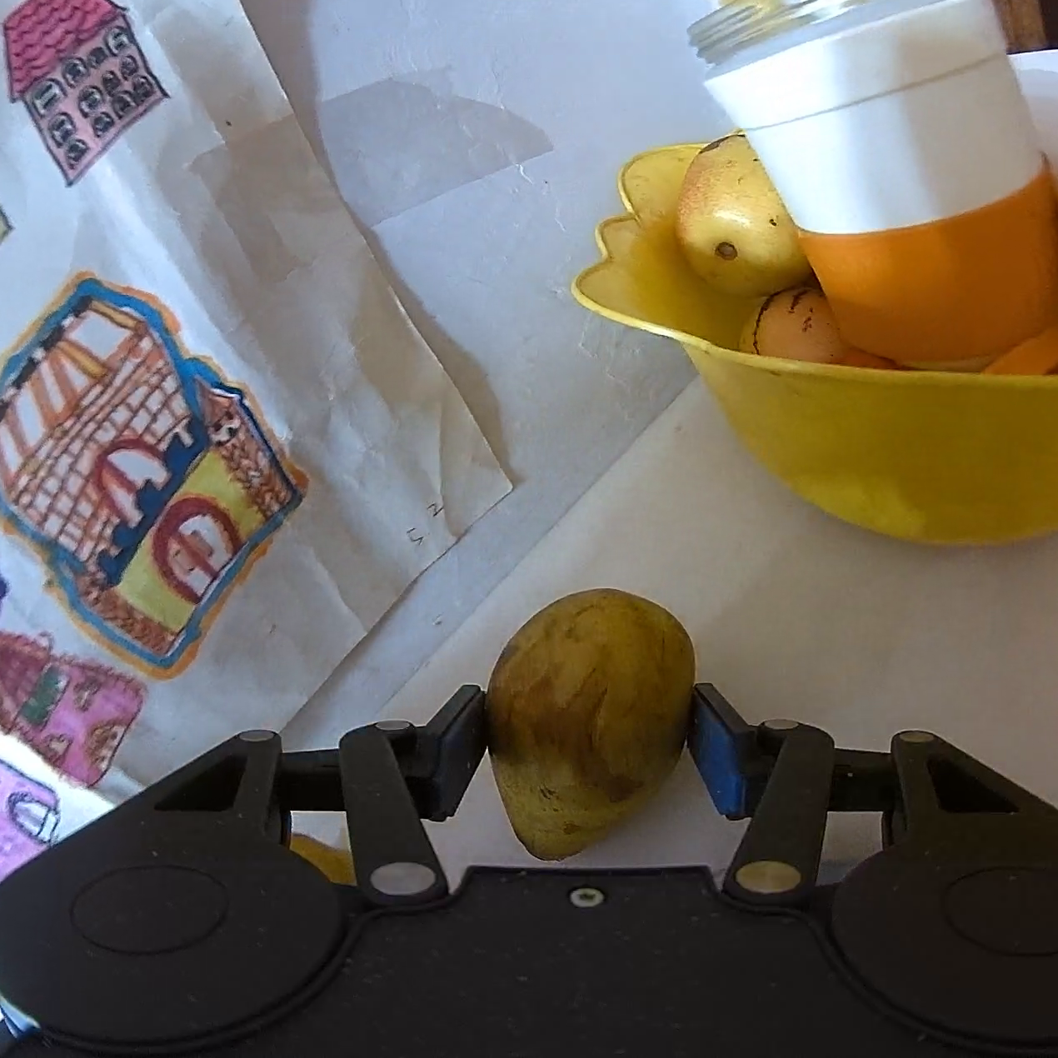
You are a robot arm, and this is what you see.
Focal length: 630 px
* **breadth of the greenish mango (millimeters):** 42
